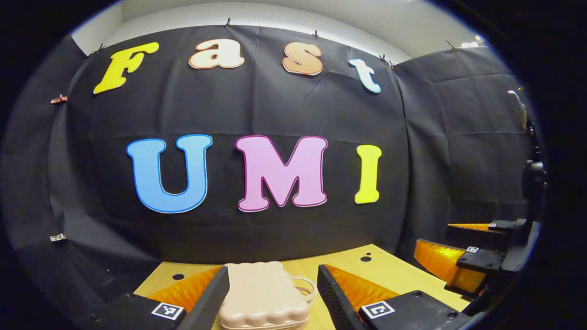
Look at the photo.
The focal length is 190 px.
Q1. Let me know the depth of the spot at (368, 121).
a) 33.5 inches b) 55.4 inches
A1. a

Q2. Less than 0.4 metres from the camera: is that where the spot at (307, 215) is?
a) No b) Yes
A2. a

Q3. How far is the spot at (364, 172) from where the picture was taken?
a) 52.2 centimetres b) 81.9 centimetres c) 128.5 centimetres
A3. b

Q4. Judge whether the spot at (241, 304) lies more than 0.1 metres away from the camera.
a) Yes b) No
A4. a

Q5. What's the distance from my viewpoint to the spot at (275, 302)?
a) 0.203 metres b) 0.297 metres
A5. b

